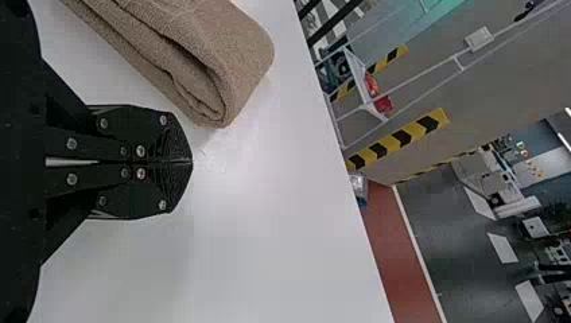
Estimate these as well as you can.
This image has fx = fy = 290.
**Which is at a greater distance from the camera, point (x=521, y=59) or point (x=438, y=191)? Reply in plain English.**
Checking point (x=521, y=59) against point (x=438, y=191), the farther from the camera turns out to be point (x=438, y=191).

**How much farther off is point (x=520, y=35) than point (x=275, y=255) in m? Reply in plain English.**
The extra depth of point (x=520, y=35) over point (x=275, y=255) is 1.36 m.

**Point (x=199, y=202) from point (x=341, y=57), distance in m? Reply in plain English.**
The direct distance between point (x=199, y=202) and point (x=341, y=57) works out to 2.58 m.

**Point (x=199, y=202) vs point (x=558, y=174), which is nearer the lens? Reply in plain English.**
The nearer to the camera, of point (x=199, y=202) and point (x=558, y=174), is point (x=199, y=202).

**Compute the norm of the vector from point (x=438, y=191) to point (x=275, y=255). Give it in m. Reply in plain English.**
The Euclidean distance from point (x=438, y=191) to point (x=275, y=255) measures 4.54 m.

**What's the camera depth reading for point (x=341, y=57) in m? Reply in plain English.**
The distance from the camera to point (x=341, y=57) is 2.58 m.

